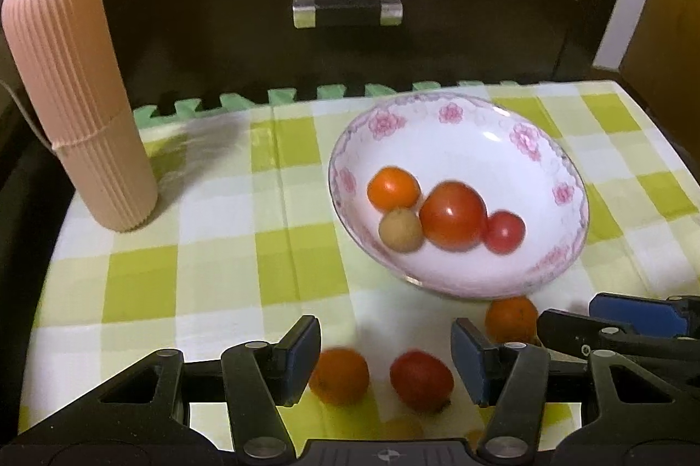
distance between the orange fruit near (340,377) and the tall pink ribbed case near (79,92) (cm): 20.6
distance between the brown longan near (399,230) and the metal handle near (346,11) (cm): 19.2
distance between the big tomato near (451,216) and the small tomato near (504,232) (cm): 4.0
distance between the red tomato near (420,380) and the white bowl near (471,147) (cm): 19.9
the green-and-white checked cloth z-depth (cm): 26.3
